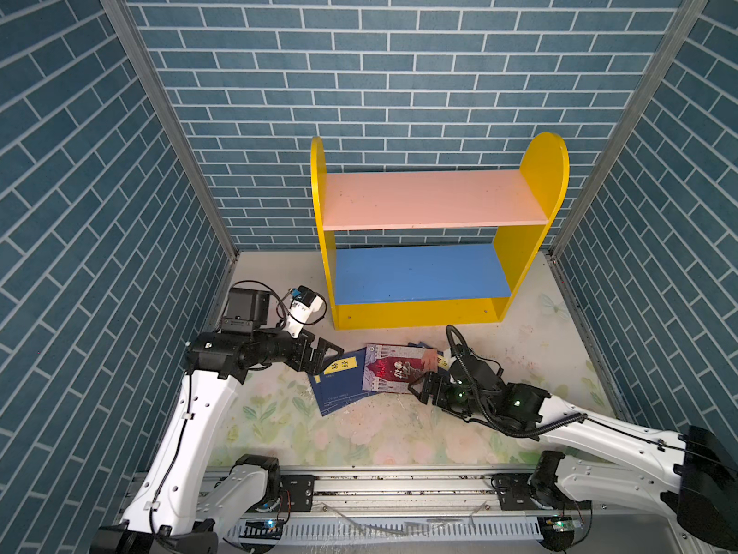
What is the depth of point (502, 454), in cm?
81.1
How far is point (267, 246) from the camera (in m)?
1.27
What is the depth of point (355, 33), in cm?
76.7
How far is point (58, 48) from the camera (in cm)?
61.0
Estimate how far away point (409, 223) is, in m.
0.73
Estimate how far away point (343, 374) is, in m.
0.92
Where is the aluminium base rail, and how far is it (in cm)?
(344, 499), 74.5 cm
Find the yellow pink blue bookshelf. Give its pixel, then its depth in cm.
(376, 286), 93.9 cm
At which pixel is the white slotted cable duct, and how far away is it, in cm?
(318, 526), 71.6 cm
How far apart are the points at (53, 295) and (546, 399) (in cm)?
86.4
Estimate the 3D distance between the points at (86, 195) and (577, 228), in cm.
134.4
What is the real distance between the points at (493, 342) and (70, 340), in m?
0.98
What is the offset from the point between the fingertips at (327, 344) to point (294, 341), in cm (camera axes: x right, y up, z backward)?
-4.6, 2.1, 9.1
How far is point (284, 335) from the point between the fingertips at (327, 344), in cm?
12.0
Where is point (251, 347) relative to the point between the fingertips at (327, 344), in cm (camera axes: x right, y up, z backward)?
-8.3, 3.1, 19.9
